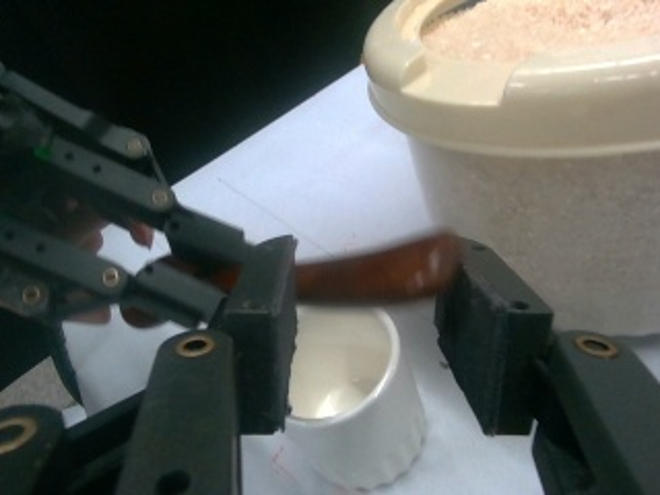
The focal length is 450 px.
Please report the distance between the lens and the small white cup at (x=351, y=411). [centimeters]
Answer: 16.1 centimeters
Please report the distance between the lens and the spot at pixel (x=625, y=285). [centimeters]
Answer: 17.5 centimeters
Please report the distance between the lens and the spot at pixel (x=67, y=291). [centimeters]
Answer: 13.7 centimeters
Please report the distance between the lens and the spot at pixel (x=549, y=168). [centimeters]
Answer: 14.9 centimeters
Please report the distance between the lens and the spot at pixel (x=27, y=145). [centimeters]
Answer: 14.5 centimeters
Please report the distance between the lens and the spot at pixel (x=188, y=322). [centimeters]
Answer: 14.1 centimeters
